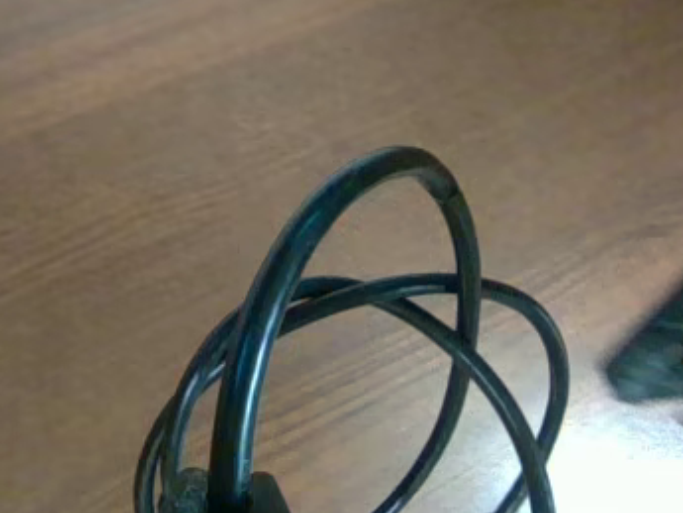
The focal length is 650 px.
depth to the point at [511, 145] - 55.2 cm
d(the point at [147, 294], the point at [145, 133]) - 12.0 cm
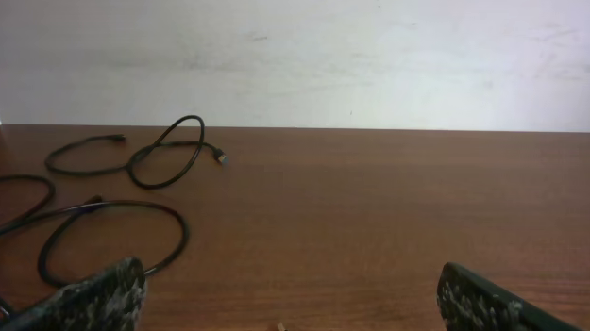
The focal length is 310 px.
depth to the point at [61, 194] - 41.9 cm
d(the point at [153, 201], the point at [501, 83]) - 66.2 cm
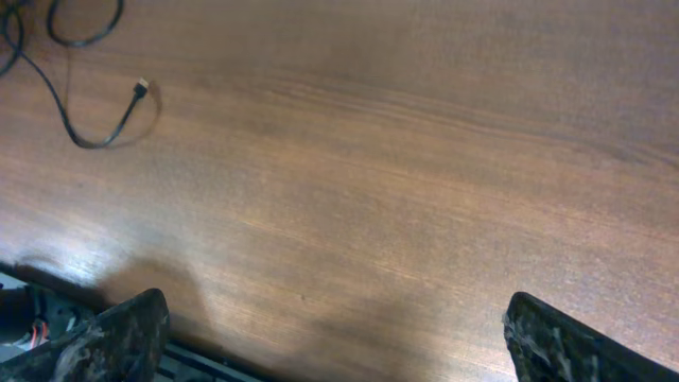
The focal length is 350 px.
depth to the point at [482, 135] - 39.6 cm
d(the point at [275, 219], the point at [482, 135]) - 26.3 cm
